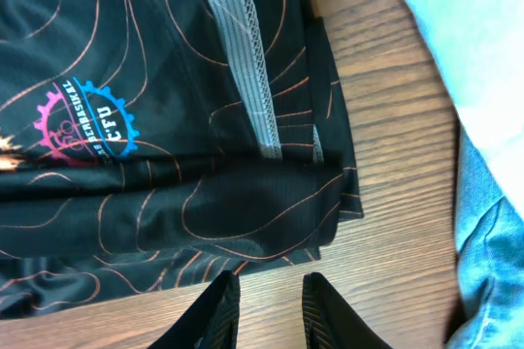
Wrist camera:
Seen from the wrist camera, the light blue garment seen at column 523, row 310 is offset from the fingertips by 6.4 in to the right.
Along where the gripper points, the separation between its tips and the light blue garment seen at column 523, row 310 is 3.0 in.
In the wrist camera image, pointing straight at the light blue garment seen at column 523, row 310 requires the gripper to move down.
